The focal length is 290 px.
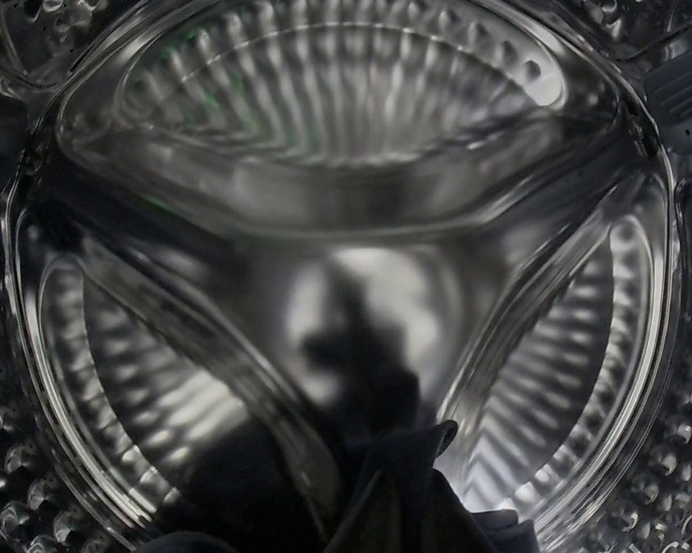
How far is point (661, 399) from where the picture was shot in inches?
5.37

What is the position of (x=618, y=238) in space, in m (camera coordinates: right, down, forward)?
(0.199, -0.036, 0.161)

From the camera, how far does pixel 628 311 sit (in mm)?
165

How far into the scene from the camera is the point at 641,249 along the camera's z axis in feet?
0.526

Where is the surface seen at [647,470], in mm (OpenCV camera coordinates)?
(228, 147, 119)

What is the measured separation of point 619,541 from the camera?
10.0 centimetres

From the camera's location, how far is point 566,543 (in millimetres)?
133

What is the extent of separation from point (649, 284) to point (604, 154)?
118 mm

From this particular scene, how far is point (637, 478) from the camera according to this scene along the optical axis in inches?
4.83

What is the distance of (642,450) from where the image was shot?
0.131 meters

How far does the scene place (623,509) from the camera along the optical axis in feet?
0.385

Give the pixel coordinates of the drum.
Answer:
[347, 84]
